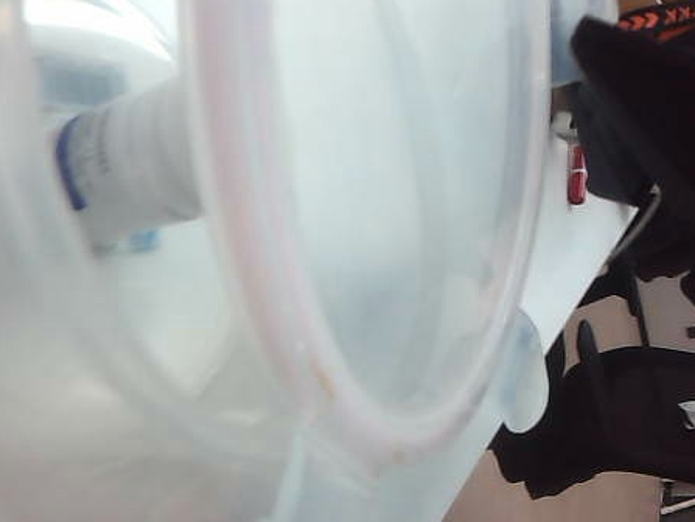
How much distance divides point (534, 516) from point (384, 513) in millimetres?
2467

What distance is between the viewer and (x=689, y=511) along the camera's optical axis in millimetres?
4309

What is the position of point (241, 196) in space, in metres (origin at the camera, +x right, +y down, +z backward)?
(-0.016, -0.010, -0.108)

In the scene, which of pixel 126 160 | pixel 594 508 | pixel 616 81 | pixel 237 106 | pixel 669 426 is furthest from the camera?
pixel 594 508

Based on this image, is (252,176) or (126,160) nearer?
(252,176)

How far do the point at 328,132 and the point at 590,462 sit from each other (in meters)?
1.235

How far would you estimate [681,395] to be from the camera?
1479mm

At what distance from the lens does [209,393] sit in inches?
8.98

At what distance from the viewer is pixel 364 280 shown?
32.0cm

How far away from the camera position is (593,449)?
131.8cm

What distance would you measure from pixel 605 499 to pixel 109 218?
373.3cm

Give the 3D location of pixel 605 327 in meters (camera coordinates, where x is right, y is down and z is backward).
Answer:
(1.328, 0.341, -3.612)

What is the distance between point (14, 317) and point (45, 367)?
1.5cm

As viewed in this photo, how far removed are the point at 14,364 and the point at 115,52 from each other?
99 millimetres

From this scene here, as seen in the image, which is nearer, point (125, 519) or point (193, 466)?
point (125, 519)

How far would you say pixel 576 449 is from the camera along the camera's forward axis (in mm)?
1342

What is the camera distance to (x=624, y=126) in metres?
0.229

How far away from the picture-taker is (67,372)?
0.184 m

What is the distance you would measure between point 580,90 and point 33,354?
19.0cm

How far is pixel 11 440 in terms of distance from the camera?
0.549 feet

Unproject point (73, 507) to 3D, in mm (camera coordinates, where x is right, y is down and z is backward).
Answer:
(-70, 63, -179)

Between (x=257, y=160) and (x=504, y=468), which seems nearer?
(x=257, y=160)

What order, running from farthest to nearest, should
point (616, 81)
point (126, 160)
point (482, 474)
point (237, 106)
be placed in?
point (482, 474) > point (616, 81) > point (126, 160) > point (237, 106)
